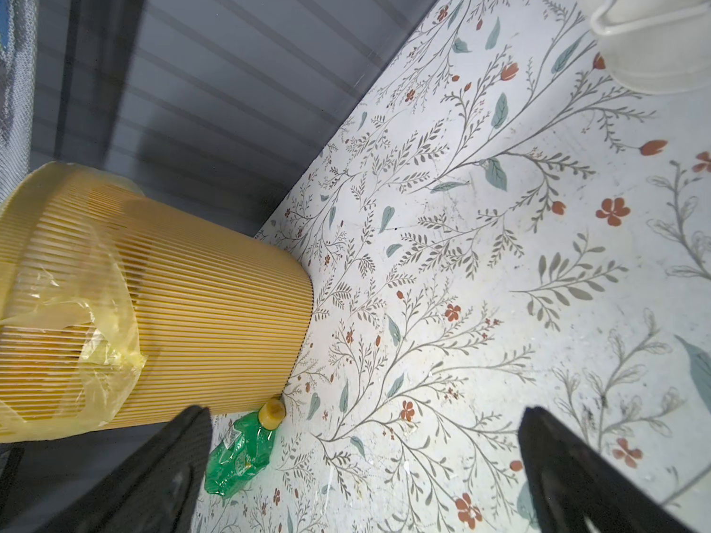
Question: Would the crushed green bottle be narrow enough for fingers opened to 4 centimeters? Return a boolean.
Answer: False

Question: Centring the crushed green bottle horizontally in the frame: does it need to travel right or left?
Answer: right

Question: Image question: is the crushed green bottle up or down from the bin located at column 183, row 303?
Answer: down

